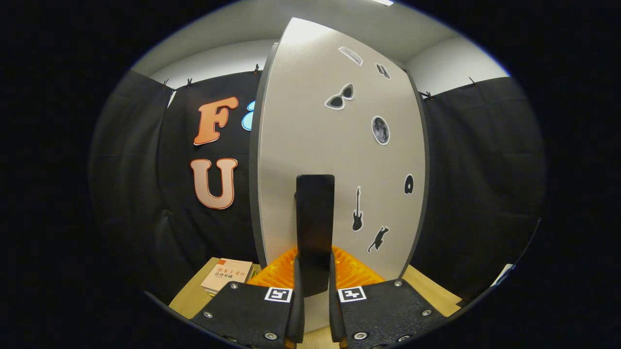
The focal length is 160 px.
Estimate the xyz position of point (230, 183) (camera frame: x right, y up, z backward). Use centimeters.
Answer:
(-39.6, -1.4, -67.3)

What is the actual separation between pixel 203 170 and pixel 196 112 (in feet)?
1.375

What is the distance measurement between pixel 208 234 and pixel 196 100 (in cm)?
91.4

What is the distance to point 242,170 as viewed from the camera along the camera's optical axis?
68.7cm

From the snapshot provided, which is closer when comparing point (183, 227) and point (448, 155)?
point (183, 227)

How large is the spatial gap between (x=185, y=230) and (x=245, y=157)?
2.016 feet

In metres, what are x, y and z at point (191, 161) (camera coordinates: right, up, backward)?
(-0.646, 0.119, -0.648)

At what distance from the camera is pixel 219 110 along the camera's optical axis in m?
0.668

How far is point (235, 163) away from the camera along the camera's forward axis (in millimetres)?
672

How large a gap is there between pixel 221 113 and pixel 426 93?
1532mm

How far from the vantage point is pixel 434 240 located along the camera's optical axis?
812mm

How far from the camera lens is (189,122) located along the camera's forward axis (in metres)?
0.639

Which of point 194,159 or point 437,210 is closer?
point 194,159

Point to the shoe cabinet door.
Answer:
(301, 135)

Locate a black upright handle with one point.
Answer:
(315, 208)

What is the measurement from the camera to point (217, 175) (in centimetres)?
66.7

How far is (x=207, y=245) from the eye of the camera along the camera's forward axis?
67.3 cm

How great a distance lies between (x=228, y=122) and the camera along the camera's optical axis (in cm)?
67.6
